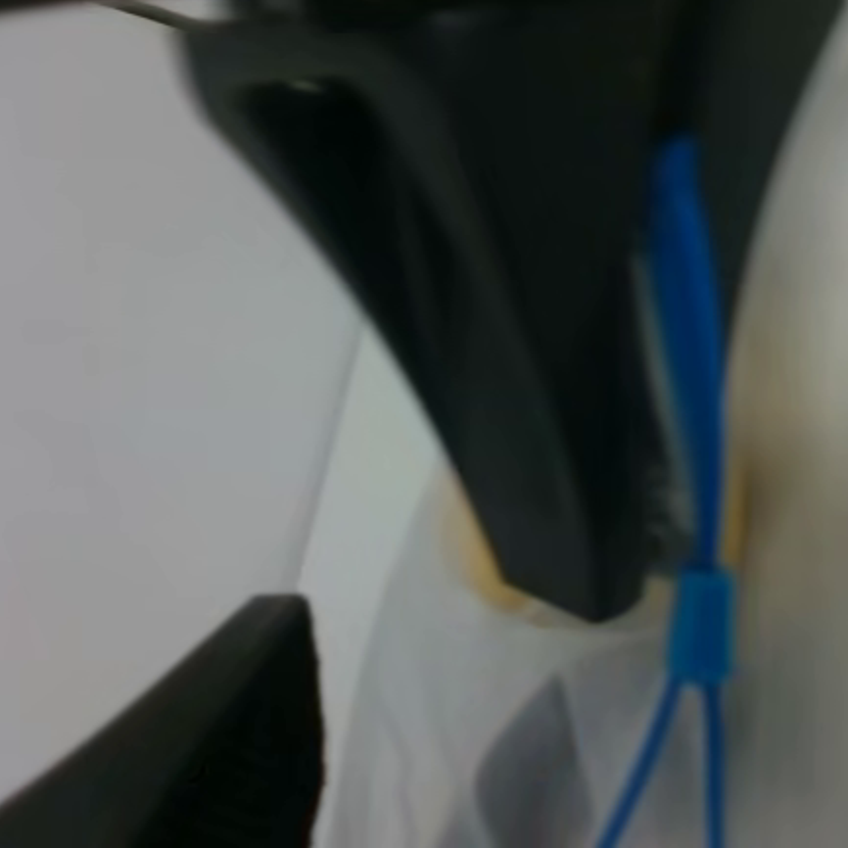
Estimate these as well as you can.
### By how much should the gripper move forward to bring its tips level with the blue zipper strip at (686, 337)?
About 1.4cm along the axis.

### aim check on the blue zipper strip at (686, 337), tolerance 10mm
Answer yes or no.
No.

